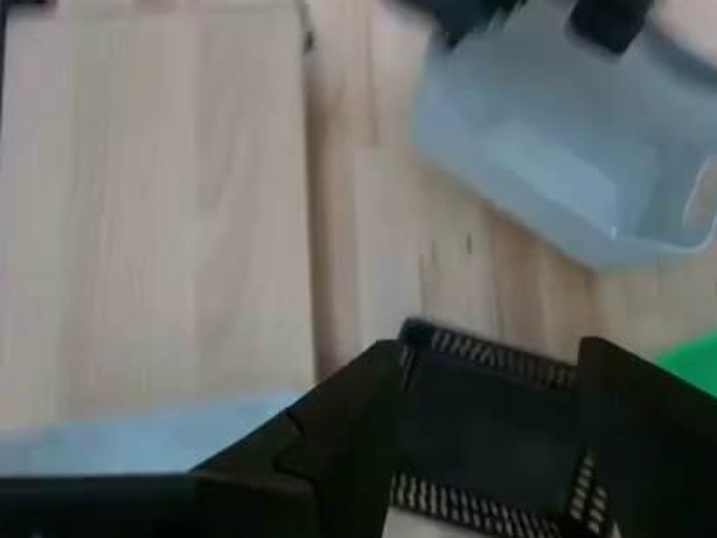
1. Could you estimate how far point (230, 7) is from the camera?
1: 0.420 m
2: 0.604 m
1
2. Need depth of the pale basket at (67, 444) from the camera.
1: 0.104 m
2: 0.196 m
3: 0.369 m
3
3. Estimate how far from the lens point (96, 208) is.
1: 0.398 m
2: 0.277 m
1
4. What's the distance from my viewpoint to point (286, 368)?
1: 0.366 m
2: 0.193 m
1
